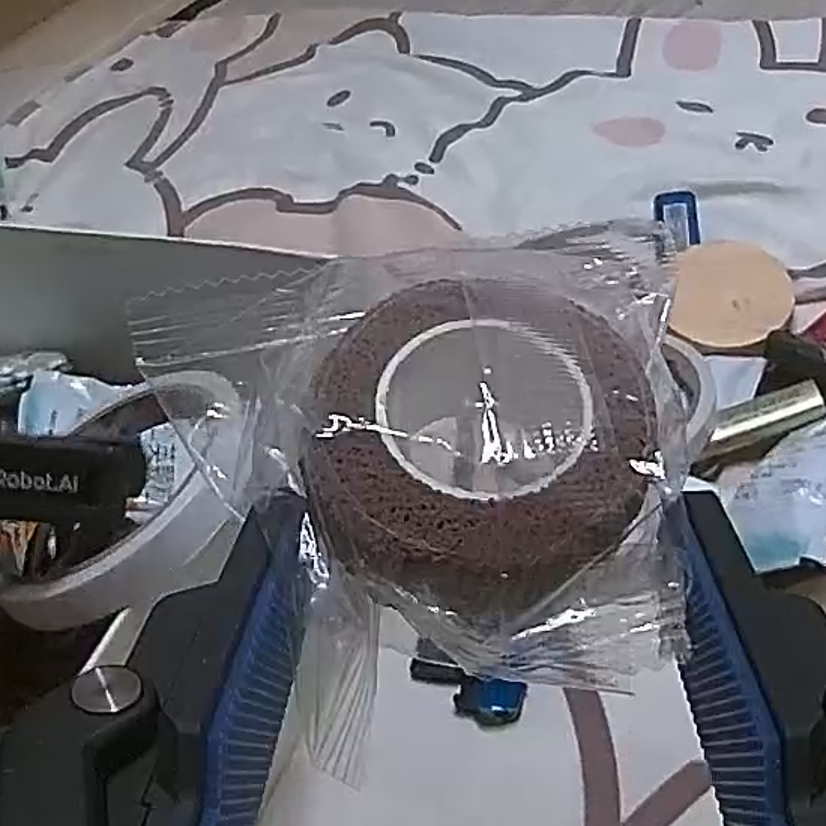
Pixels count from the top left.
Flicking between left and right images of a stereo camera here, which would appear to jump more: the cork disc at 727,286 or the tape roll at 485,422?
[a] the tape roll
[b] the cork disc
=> [a]
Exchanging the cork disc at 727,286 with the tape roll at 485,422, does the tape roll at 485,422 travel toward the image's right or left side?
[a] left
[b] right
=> [b]
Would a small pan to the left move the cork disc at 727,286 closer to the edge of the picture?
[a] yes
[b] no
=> [a]
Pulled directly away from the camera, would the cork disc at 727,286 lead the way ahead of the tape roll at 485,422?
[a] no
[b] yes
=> [b]
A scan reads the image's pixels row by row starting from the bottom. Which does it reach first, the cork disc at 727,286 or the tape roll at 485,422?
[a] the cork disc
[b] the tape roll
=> [b]
